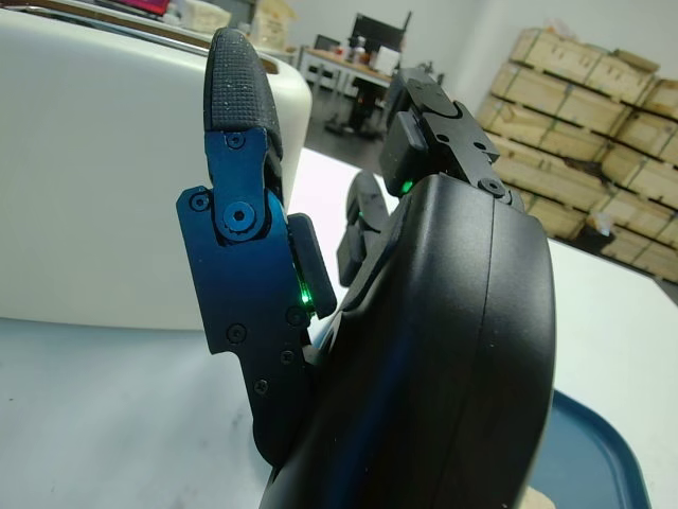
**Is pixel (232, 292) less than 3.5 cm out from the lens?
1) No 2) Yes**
1)

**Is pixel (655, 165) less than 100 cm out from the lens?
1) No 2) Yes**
1)

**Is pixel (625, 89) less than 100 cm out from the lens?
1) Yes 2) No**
2)

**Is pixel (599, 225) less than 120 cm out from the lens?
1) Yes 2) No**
2)

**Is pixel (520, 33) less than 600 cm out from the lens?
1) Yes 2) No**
1)

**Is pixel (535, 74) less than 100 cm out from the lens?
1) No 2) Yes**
1)

